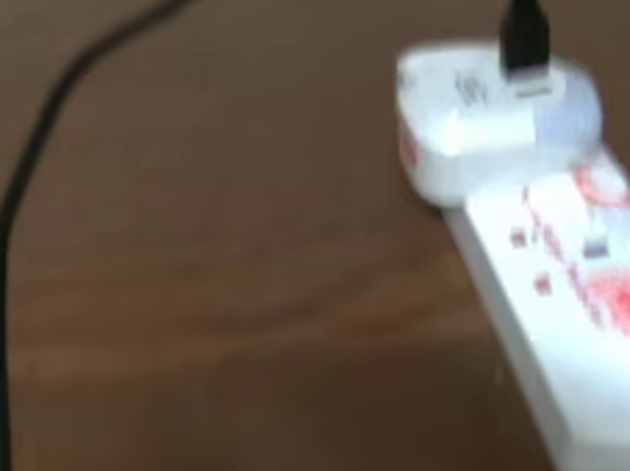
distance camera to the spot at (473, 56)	34.4 cm.
